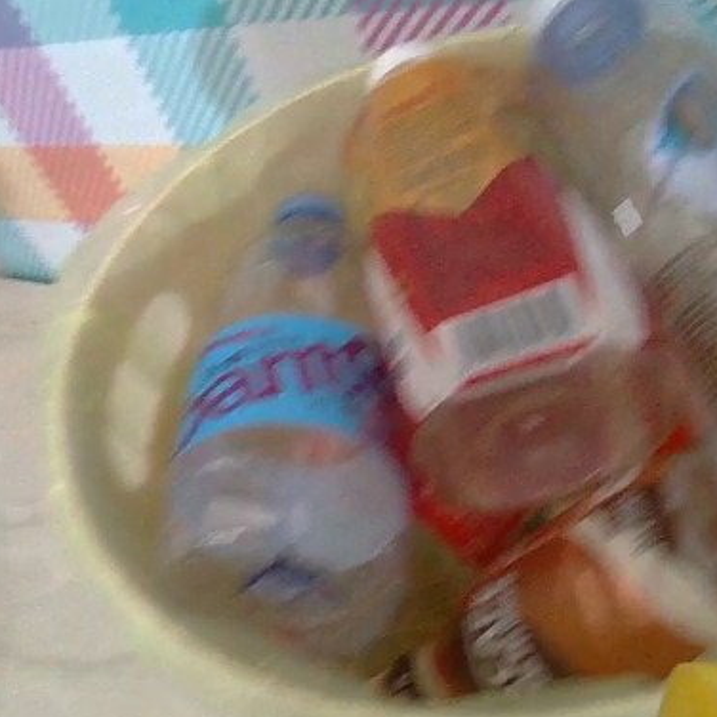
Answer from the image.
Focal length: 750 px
[request] Which direction, right or left, gets the bin at (94, 384) over to the blue-labelled bottle at (275, 443)?
[reply] Right.
[request] which side of the image does the orange-brown bottle at (569, 624) need to move toward to line up with the gripper?
[reply] Left.
[request] Is the red-labelled bottle at (485, 309) positioned on the right or on the left of the blue-labelled bottle at (275, 443), as seen in the image?
[reply] Right.
[request] Does a forward translation of 210 mm carry the gripper's fingertips past the point level with the blue-labelled bottle at (275, 443)? (Y/N)
[reply] Y.
[request] Regarding the picture, is the red-labelled bottle at (485, 309) down or up from the orange-brown bottle at (569, 624)?
[reply] Up.
[request] Toward the red-labelled bottle at (485, 309) in the image: is the blue-labelled bottle at (275, 443) moved up or down?
[reply] Up.
